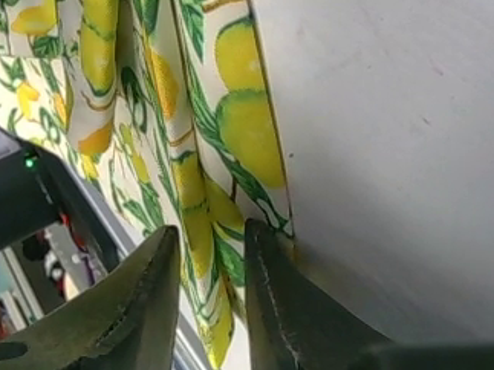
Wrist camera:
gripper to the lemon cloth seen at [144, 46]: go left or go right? Left, no doubt.
